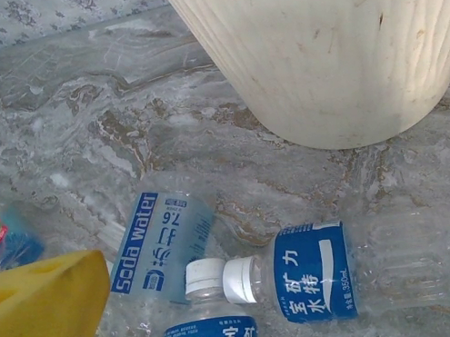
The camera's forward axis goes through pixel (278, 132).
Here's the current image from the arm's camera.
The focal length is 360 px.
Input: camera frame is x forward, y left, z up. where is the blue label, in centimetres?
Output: (21.3, -2.4, -8.4)
